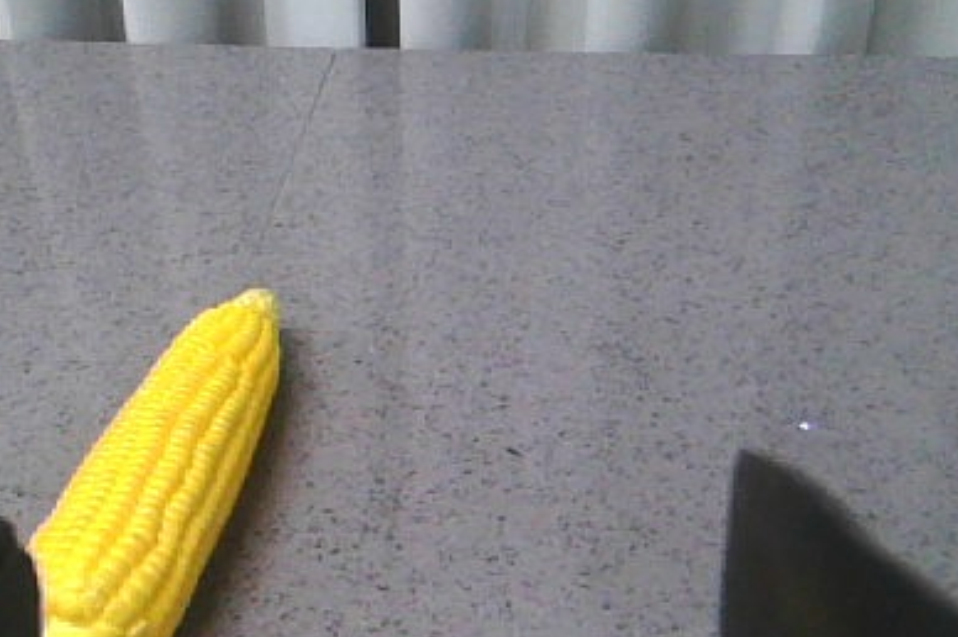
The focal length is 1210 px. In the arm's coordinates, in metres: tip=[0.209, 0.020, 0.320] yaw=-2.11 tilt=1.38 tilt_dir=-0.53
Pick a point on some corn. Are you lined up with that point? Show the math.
Corn: at (122, 549)
Spot straight below the gripper: below the image
Error right in the image ≈ -0.084 m
Error up in the image ≈ 0.168 m
Image right, in the arm's axes = (cos(yaw), sin(yaw)) = (cos(-2.11), sin(-2.11)) = (-0.513, -0.858)
Image up, in the arm's axes = (-sin(yaw), cos(yaw)) = (0.858, -0.513)
Move = error right * image right + error up * image up = -0.084 * (-0.513, -0.858) + 0.168 * (0.858, -0.513) = (0.187, -0.014) m
Target = tip + move = (0.209, 0.020) + (0.187, -0.014) = (0.396, 0.006) m
Distance to move = sqrt(0.187^2 + (-0.014)^2) = 0.188 m
Lined up (within 0.02 m)? 0.188 >= 0.02, so no
